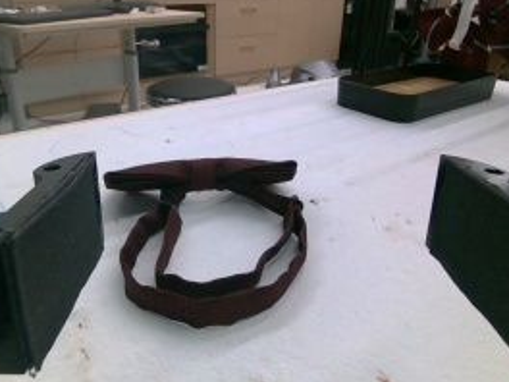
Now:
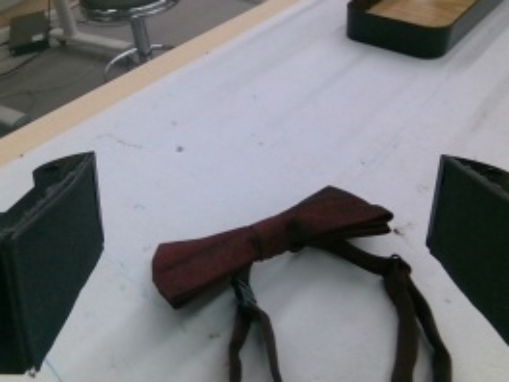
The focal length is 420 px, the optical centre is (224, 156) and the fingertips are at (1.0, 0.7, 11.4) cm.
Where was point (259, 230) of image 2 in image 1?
[193, 163]
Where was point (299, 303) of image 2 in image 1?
[212, 223]
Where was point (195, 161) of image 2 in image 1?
[176, 148]
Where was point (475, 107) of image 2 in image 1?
[422, 150]
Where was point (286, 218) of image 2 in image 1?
[216, 160]
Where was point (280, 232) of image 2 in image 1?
[209, 167]
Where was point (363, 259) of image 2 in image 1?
[271, 200]
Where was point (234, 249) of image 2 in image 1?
[169, 168]
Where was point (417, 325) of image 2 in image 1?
[292, 236]
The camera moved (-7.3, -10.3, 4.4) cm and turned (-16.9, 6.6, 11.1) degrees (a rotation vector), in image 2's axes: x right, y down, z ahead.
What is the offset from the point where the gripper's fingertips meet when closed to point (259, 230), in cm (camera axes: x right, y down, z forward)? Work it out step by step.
In image 1: (193, 163)
Lens distortion: small
Without the rotation = (193, 163) rotated by (16.9, -6.6, -11.1) degrees = (131, 47)
Disparity in y = 47 − 230 = -183 px
Pixels from centre = 47 − 156 = -109 px
Depth = (focal length × move down − pixels from centre × move ahead) ÷ disparity = (420 × (-10.3) − (-109) × 4.4) ÷ (-183) = (-4326 − (-479.6)) ÷ (-183) = -3846.4 ÷ (-183) = 21.0 cm
Right of the camera = (x − centre x) × depth ÷ focal length = (259 − 224) × 21.0 ÷ 420 = 1.8 cm
Down from the camera = (y − centre y) × depth ÷ focal length = (230 − 156) × 21.0 ÷ 420 = 3.7 cm
From the fingertips = (right, down, depth) − fingertips = (1.8, 3.7, 21.0) − (1.0, 0.7, 11.4) = (0.8, 3.0, 9.6) cm
Between the fingers? no
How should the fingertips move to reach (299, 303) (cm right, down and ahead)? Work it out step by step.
In image 1: (212, 223)
Lens distortion: small
Without the rotation = (212, 223) rotated by (16.9, -6.6, -11.1) degrees = (164, 105)
Disparity in y = 105 − 303 = -198 px
Pixels from centre = 105 − 156 = -51 px
Depth = (focal length × move down − pixels from centre × move ahead) ÷ disparity = (420 × (-10.3) − (-51) × 4.4) ÷ (-198) = (-4326 − (-224.4)) ÷ (-198) = -4101.6 ÷ (-198) = 20.7 cm
Right of the camera = (x − centre x) × depth ÷ focal length = (299 − 224) × 20.7 ÷ 420 = 3.7 cm
Down from the camera = (y − centre y) × depth ÷ focal length = (303 − 156) × 20.7 ÷ 420 = 7.2 cm
From the fingertips = (right, down, depth) − fingertips = (3.7, 7.2, 20.7) − (1.0, 0.7, 11.4) = (2.7, 6.5, 9.3) cm
Between the fingers? no
